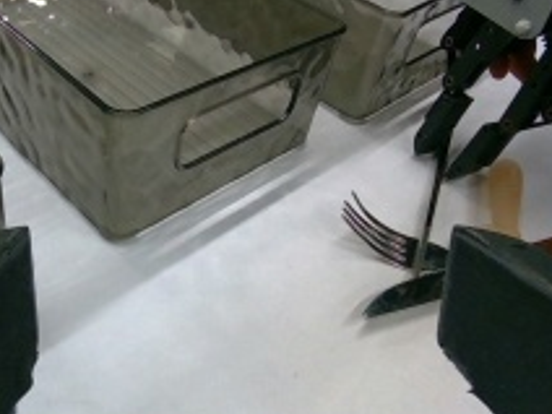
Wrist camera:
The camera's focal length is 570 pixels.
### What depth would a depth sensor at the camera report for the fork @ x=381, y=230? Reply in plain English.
Maybe 308 millimetres.

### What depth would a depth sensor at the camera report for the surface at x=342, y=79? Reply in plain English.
Maybe 372 millimetres.

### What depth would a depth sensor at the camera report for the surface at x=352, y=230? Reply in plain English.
Maybe 307 millimetres.

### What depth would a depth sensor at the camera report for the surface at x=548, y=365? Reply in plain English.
Maybe 80 millimetres.

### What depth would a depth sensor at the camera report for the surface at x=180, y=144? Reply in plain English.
Maybe 251 millimetres.

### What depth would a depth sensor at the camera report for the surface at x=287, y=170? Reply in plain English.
Maybe 333 millimetres.

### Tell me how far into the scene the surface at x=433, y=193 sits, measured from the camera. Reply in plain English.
Around 340 millimetres.

